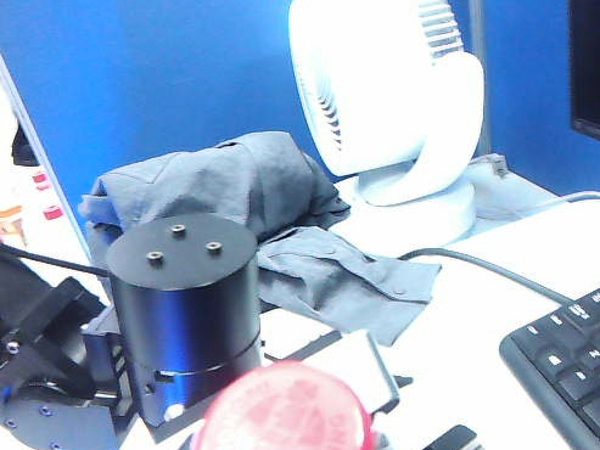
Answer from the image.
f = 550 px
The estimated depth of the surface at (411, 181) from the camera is 57.1 cm.
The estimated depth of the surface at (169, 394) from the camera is 23.5 cm.
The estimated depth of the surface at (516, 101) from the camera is 67.3 cm.
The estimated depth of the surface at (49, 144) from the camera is 62.1 cm.
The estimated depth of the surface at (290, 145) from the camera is 56.4 cm.
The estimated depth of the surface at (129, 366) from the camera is 24.4 cm.
